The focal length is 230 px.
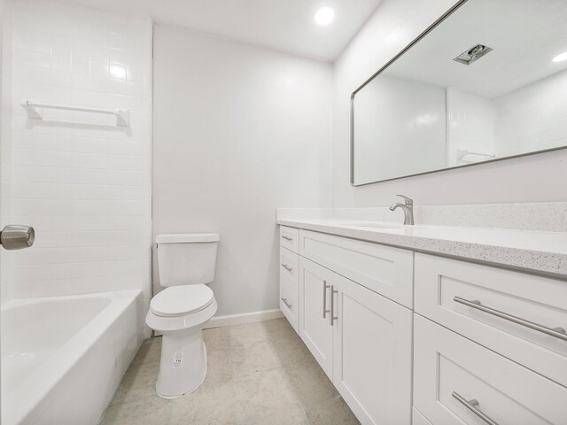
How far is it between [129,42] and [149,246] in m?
1.40

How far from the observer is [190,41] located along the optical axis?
5.79ft

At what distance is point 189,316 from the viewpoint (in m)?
1.17

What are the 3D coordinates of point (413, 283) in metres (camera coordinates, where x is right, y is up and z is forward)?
(0.37, -0.20, 0.66)

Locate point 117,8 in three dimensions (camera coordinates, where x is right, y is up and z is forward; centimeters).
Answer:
(-110, 135, 155)

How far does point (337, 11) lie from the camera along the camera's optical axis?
5.19ft

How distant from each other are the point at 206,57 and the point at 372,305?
2020 millimetres

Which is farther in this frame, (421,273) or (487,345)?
(421,273)

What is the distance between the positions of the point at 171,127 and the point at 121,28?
0.68 metres

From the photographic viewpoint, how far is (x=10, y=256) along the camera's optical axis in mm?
1386

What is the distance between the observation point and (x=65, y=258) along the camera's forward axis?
1.47 metres

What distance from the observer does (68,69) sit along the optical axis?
4.88 ft

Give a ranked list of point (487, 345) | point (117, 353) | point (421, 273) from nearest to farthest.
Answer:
point (487, 345)
point (421, 273)
point (117, 353)

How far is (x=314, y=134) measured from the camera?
207cm

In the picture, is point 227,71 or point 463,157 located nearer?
point 463,157

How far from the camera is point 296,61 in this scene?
2012mm

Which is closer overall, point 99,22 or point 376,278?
point 376,278

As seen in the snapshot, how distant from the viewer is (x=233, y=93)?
186cm

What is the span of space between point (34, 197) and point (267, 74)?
1.81m

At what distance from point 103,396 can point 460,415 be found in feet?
4.49

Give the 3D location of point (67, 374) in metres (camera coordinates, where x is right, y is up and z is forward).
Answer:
(-0.73, -0.55, 0.79)

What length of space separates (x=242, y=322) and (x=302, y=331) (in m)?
0.68

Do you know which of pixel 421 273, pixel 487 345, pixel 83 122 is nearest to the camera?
pixel 487 345
